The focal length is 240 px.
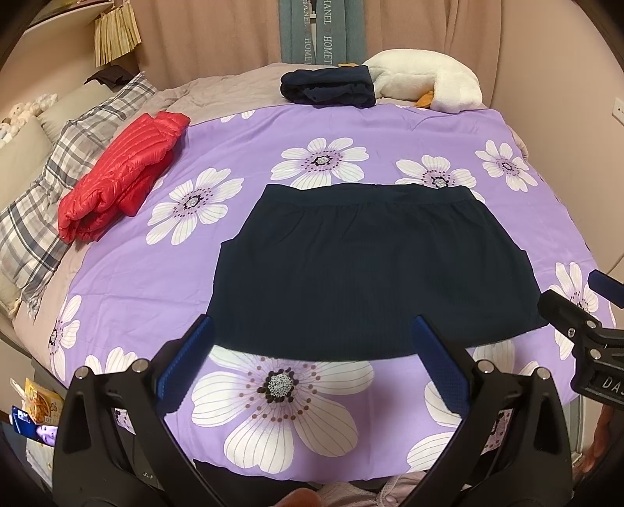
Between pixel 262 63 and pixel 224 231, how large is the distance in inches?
47.21

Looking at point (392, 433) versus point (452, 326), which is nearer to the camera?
point (392, 433)

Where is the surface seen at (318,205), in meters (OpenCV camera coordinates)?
(0.011, -0.082, 0.449)

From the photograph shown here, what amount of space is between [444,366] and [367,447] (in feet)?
0.78

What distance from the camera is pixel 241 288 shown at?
13.34 inches

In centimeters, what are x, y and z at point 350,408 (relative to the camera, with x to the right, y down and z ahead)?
(4.7, 19.8, 24.7)

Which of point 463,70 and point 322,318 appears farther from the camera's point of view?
point 463,70

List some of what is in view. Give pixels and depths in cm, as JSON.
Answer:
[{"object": "purple flower sheet", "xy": [242, 129], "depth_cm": 67.5}, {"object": "white plush toy", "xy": [424, 81], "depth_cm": 61.6}]

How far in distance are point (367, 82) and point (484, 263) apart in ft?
2.01

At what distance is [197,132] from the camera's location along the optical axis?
2.253ft

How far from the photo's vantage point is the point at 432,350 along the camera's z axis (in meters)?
0.09

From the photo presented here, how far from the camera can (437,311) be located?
0.30m

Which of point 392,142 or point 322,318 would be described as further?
point 392,142

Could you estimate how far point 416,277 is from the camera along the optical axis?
1.085 feet

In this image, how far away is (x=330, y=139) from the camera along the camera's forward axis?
0.65 meters

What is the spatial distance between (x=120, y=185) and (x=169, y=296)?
0.38m

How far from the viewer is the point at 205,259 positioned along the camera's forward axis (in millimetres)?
418

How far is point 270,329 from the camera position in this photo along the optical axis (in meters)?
0.31
